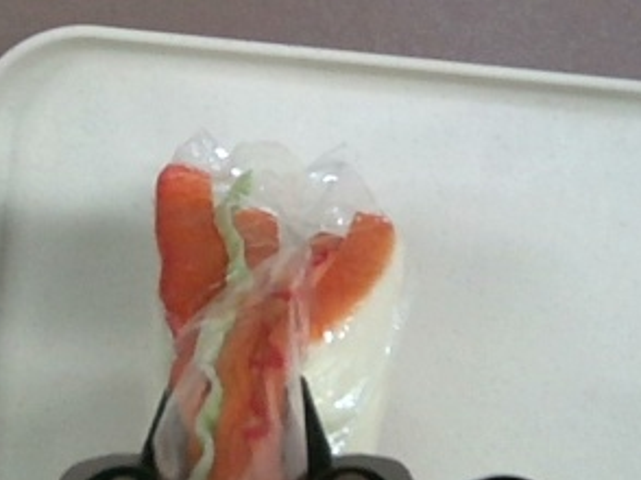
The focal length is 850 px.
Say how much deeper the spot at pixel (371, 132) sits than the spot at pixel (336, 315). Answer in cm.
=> Around 8.4 centimetres.
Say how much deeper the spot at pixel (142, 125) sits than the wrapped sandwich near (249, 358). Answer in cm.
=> Around 10.5 centimetres.
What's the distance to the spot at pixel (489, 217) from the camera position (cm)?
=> Around 24.9 centimetres.
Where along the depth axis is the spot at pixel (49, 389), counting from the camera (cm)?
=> Around 25.0 centimetres.
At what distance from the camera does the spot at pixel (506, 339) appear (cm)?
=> Around 25.3 centimetres.
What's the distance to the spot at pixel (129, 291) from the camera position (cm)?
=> Around 24.8 centimetres.
